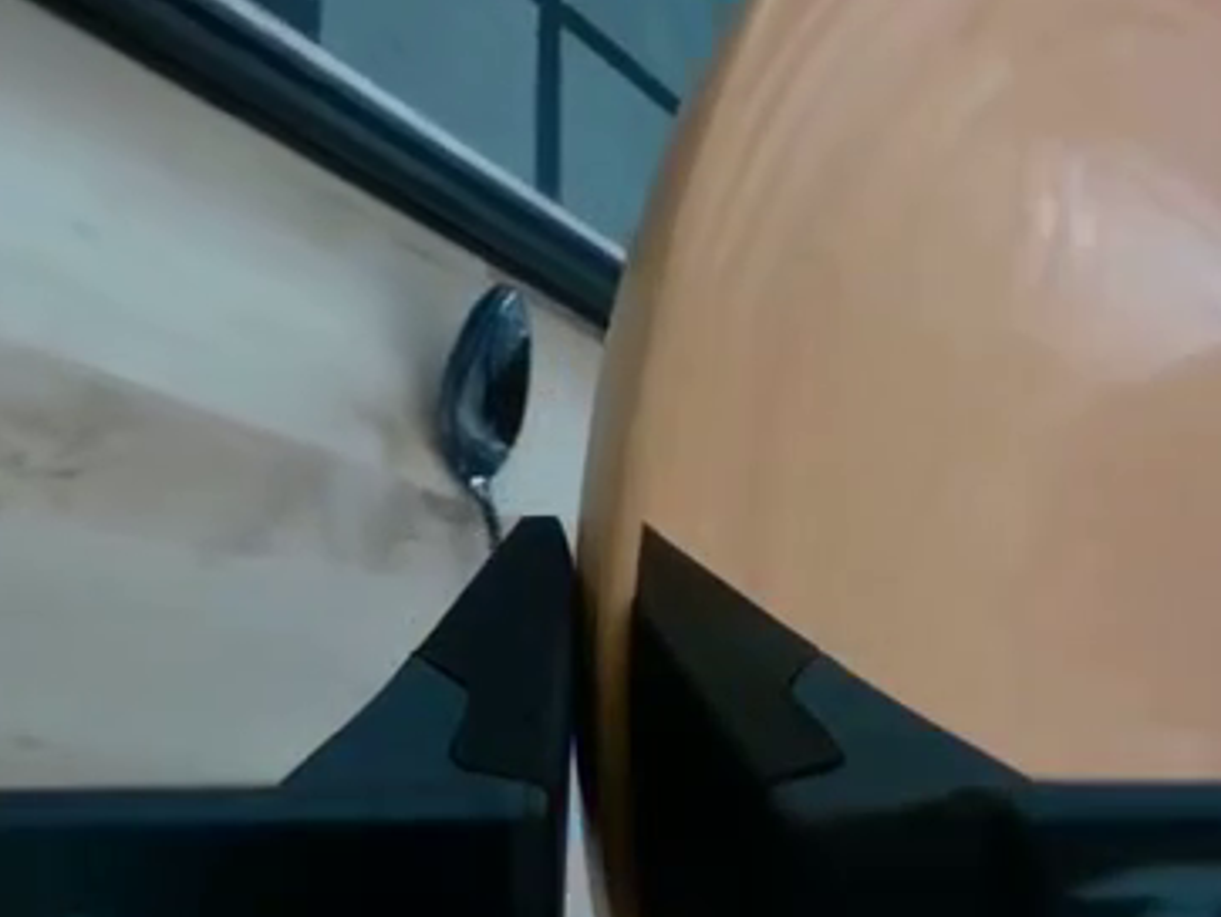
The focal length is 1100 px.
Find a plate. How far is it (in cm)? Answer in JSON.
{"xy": [1077, 338], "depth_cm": 14.5}
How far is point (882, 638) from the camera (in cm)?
13.4
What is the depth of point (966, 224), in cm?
13.4
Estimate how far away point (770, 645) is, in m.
0.076
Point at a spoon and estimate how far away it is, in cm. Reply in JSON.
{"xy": [484, 392], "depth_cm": 36.3}
